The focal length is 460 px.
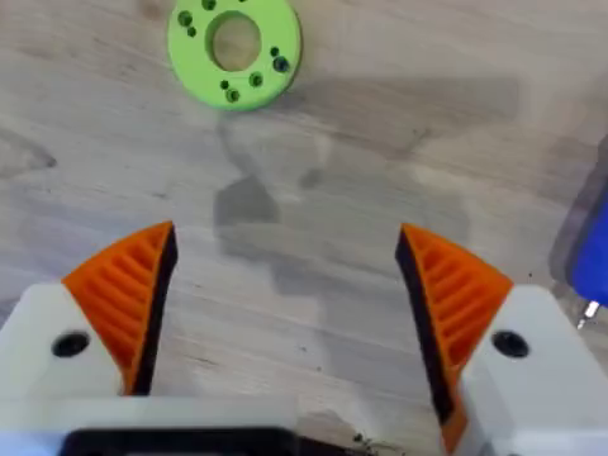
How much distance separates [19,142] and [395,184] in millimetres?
283

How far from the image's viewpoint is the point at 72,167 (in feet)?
1.11

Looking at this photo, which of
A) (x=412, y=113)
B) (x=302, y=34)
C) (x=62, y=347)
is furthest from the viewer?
(x=412, y=113)

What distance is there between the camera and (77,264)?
1.178 feet

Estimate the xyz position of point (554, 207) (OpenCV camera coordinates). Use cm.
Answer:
(18.7, -1.6, 35.8)

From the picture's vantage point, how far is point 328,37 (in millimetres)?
324

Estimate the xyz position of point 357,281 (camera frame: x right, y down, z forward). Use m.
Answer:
(0.042, 0.042, 0.367)

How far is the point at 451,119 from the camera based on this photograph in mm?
340

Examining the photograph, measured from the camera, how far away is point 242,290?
1.203 feet

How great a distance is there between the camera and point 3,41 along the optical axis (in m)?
0.32

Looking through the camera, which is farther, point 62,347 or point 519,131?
point 519,131

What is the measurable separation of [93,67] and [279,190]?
0.527ft

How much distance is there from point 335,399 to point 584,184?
0.26 m

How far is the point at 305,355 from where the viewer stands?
0.38 metres

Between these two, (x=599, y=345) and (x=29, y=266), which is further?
(x=599, y=345)

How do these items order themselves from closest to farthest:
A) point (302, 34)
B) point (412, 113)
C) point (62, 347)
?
point (62, 347) → point (302, 34) → point (412, 113)

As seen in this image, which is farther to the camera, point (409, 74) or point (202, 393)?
point (202, 393)

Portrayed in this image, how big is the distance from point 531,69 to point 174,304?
12.52 inches

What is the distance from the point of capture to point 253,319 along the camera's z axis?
0.37 metres

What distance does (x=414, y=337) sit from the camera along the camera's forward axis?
37.9cm

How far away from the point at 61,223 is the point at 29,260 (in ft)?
0.14

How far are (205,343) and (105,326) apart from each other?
0.23 metres

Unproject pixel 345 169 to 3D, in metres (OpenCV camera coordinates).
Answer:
(0.030, -0.044, 0.346)
